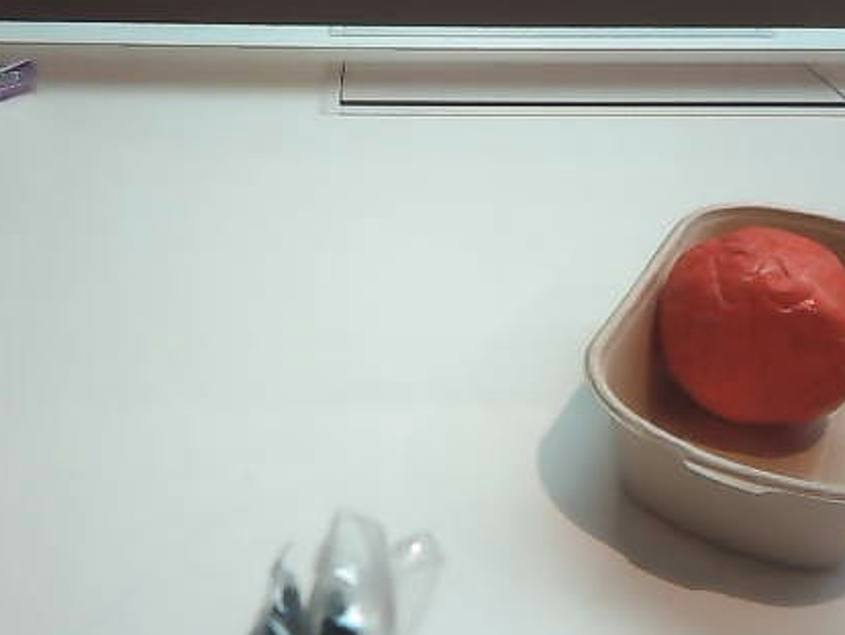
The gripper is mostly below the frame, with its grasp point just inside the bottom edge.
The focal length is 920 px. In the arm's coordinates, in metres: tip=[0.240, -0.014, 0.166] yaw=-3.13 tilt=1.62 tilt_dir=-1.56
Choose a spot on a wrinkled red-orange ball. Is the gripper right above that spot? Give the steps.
Wrinkled red-orange ball: at (762, 325)
Spot straight below the gripper: below the image
Gap right in the image ≈ 0.134 m
Gap up in the image ≈ 0.212 m
Image right, in the arm's axes = (cos(yaw), sin(yaw)) = (cos(-3.13), sin(-3.13)) = (-1.000, -0.012)
Image up, in the arm's axes = (-sin(yaw), cos(yaw)) = (0.012, -1.000)
Move = gap right × image right + gap up × image up = 0.134 × (-1.000, -0.012) + 0.212 × (0.012, -1.000) = (-0.131, -0.214) m
Goal = tip + move = (0.240, -0.014) + (-0.131, -0.214) = (0.109, -0.228) m
Length of the move = √((-0.131)² + (-0.214)²) = 0.251 m
Lined up (within 0.02 m)? 0.251 ≥ 0.02, so no
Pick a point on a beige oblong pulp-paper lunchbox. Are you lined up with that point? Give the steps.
Beige oblong pulp-paper lunchbox: at (788, 497)
Spot straight below the gripper: below the image
Gap right in the image ≈ 0.120 m
Gap up in the image ≈ 0.142 m
Image right, in the arm's axes = (cos(yaw), sin(yaw)) = (cos(-3.13), sin(-3.13)) = (-1.000, -0.012)
Image up, in the arm's axes = (-sin(yaw), cos(yaw)) = (0.012, -1.000)
Move = gap right × image right + gap up × image up = 0.120 × (-1.000, -0.012) + 0.142 × (0.012, -1.000) = (-0.118, -0.143) m
Goal = tip + move = (0.240, -0.014) + (-0.118, -0.143) = (0.122, -0.157) m
Length of the move = √((-0.118)² + (-0.143)²) = 0.185 m
Lined up (within 0.02 m)? 0.185 ≥ 0.02, so no
